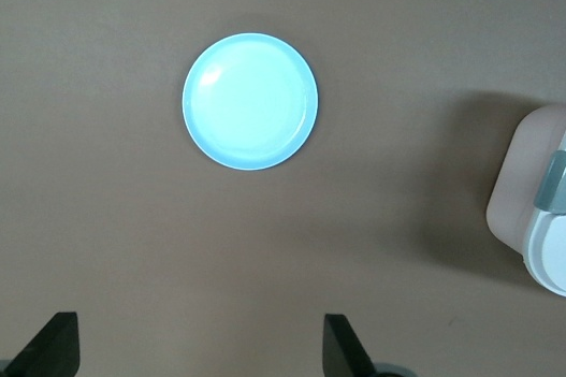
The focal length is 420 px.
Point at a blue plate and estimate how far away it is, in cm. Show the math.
Pixel: (250, 99)
Edges: (250, 33), (250, 169)
Size in pixels = 169 − 33 = 136 px
True size ≈ 18.5 cm
Distance from the camera = focal length × true size / size in pixels = 420 × 18.5 / 136 = 57.1 cm
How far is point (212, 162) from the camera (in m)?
0.608
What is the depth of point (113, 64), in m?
0.592
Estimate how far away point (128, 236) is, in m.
0.636
